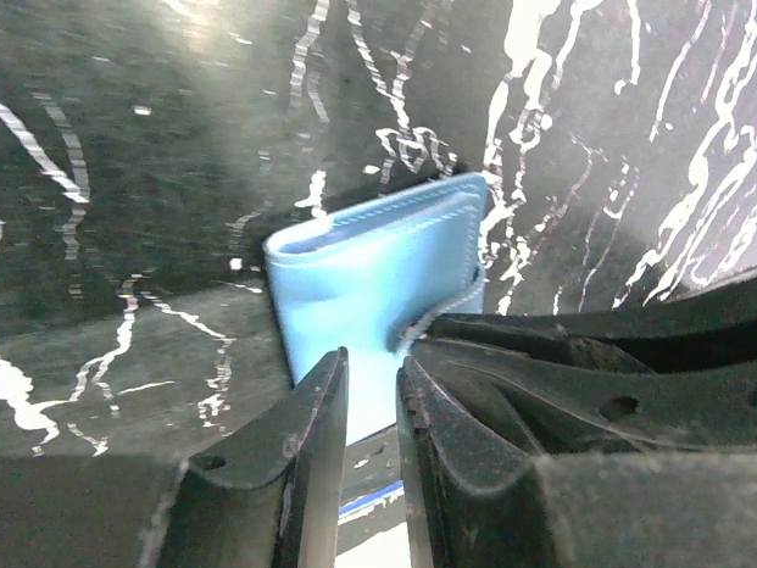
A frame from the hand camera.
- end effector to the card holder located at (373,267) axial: 1.4 inches
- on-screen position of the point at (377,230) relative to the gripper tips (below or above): above
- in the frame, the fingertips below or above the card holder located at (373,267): below
